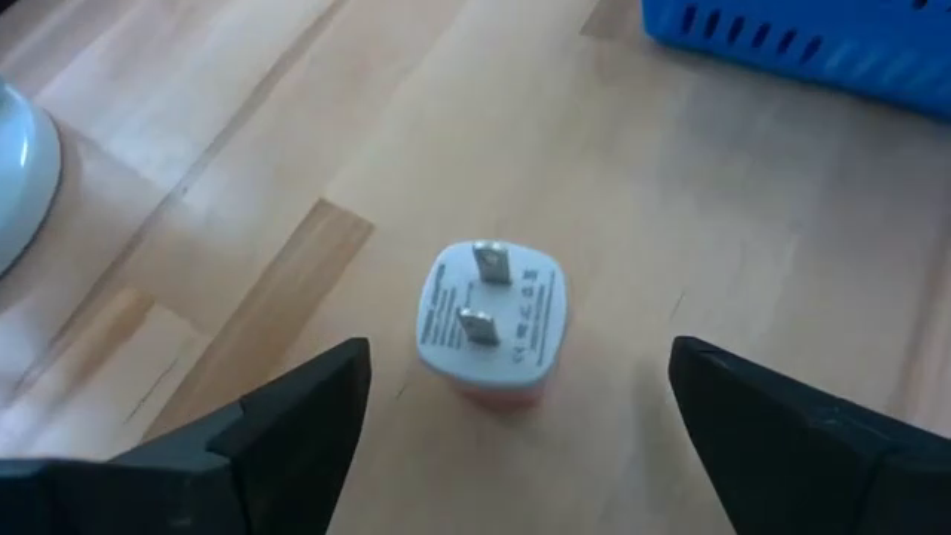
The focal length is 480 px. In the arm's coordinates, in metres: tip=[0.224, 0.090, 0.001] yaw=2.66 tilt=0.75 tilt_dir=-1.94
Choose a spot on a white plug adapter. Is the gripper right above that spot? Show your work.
White plug adapter: pixel (494, 323)
Going straight down, the gripper lands at: (524, 355)
Error right in the image: about -0.005 m
Error up in the image: about 0.003 m
Image right, in the arm's axes = (cos(yaw), sin(yaw)) = (cos(2.66), sin(2.66)) = (-0.886, 0.463)
Image up, in the arm's axes = (-sin(yaw), cos(yaw)) = (-0.463, -0.886)
Move = error right * image right + error up * image up = -0.005 * (-0.886, 0.463) + 0.003 * (-0.463, -0.886) = (0.003, -0.005) m
Target = tip + move = (0.224, 0.090) + (0.003, -0.005) = (0.227, 0.085) m
Distance to move = sqrt(0.003^2 + (-0.005)^2) = 0.006 m
Lined up (within 0.02 m)? 0.006 < 0.02, so yes
